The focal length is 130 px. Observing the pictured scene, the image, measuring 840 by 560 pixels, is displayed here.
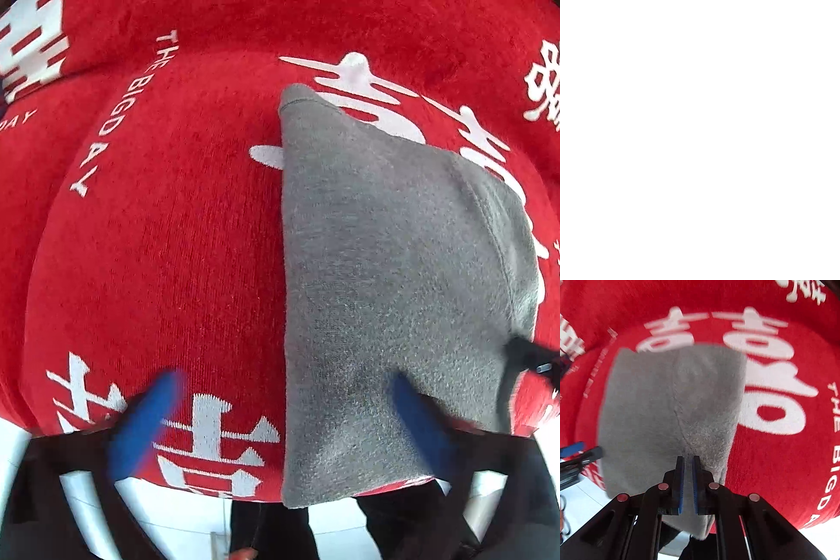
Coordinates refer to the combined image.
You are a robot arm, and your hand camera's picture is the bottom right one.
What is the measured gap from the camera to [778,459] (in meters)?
0.164

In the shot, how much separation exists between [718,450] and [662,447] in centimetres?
6.3

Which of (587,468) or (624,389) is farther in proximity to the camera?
(587,468)

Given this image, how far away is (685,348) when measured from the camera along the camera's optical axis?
18.4 cm

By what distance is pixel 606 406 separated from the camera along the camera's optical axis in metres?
0.181

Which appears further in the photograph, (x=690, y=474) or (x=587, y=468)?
(x=587, y=468)

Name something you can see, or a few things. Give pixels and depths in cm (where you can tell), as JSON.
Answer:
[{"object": "white tiled floor", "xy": [582, 495]}, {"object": "red blanket", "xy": [776, 457], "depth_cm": 16.6}, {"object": "grey folded garment", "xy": [668, 409], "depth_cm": 15.3}]

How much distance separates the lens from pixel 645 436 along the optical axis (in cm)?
15.3

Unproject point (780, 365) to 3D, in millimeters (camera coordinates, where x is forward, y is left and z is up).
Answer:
(195, -148, 100)

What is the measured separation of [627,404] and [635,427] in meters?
0.039

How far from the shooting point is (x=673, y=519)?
0.136 m

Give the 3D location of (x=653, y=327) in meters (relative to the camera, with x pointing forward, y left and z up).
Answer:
(0.288, 0.121, 0.260)

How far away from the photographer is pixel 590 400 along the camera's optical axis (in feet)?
0.912

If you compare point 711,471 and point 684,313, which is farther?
point 684,313

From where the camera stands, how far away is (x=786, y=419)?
0.173 meters

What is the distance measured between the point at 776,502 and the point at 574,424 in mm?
574

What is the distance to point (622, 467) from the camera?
156mm

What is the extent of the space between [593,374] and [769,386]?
0.491 meters
